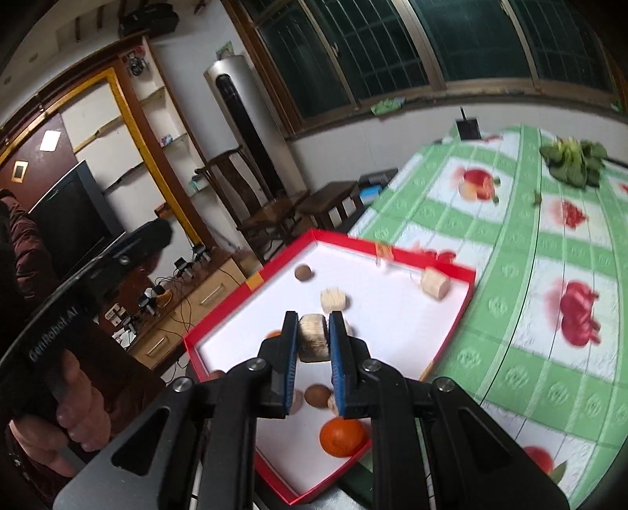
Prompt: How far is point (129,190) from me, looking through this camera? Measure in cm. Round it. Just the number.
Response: 143

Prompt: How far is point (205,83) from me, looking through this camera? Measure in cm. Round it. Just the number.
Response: 150

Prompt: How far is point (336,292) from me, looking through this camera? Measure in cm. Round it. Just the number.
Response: 27

